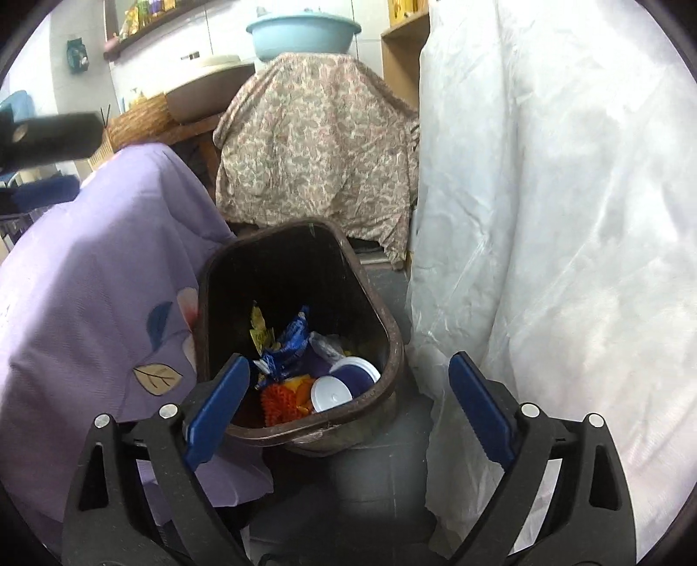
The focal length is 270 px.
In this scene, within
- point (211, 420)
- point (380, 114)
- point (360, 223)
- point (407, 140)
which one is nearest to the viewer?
point (211, 420)

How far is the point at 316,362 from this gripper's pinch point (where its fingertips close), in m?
0.288

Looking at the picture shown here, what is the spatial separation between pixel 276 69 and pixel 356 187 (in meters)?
0.403

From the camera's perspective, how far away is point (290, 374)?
384 mm

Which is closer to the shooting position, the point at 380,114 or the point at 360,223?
the point at 380,114

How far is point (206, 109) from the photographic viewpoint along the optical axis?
1.752 feet

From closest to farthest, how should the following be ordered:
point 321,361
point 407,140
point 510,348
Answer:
point 510,348 < point 321,361 < point 407,140

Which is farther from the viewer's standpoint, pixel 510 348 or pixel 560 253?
pixel 510 348

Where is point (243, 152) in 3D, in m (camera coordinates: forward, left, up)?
(0.630, 0.287, 0.354)

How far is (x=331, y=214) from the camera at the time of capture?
0.757 metres

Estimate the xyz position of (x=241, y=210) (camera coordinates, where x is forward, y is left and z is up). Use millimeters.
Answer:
(750, 327, 219)

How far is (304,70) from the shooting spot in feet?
1.633

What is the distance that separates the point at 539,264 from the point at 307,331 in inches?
12.94

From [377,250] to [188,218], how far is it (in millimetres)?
698

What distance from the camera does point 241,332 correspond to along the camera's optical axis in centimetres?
39.2

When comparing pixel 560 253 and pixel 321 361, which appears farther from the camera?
pixel 321 361

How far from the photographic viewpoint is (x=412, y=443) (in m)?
0.533

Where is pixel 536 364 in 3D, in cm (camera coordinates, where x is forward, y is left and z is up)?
(14.9, -13.2, -5.8)

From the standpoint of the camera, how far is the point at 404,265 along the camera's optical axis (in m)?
0.948

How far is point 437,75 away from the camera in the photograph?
0.985 feet

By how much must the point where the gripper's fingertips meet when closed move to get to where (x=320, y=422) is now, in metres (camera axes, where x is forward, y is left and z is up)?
(0.069, 0.025, -0.079)

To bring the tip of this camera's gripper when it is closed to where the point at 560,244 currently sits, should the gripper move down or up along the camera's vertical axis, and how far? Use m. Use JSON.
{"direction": "up", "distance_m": 0.062}

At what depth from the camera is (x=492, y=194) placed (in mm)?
272

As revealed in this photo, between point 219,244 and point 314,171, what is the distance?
0.381 meters

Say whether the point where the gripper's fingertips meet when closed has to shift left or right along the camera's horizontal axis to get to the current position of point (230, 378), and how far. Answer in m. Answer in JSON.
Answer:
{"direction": "left", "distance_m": 0.046}

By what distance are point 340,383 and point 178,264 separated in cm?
23.9

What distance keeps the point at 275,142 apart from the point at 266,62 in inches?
12.60
